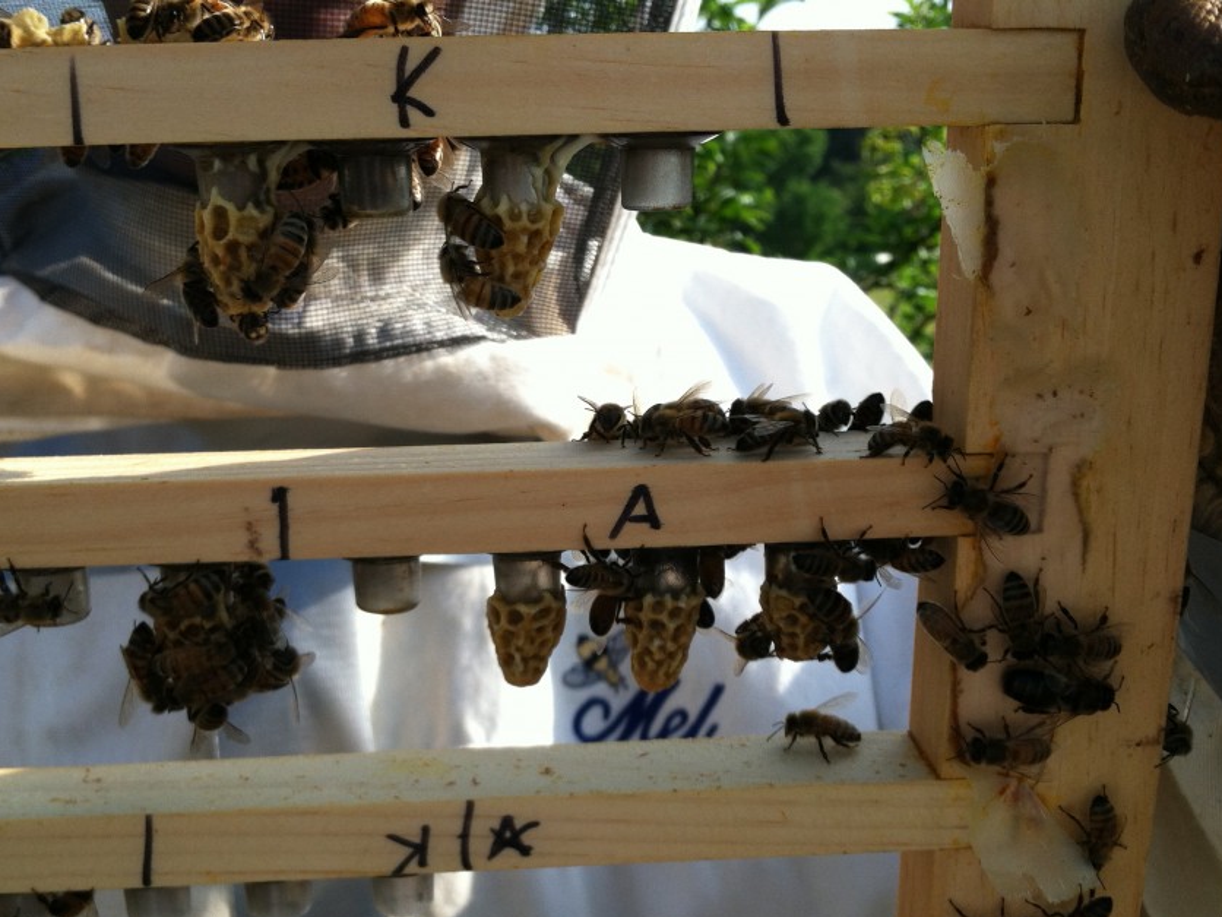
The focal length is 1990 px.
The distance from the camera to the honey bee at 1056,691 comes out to 10.5 inches.
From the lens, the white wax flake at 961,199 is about 10.2 inches away.
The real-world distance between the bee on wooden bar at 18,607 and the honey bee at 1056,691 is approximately 5.7 inches.
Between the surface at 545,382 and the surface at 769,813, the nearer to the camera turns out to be the surface at 769,813.
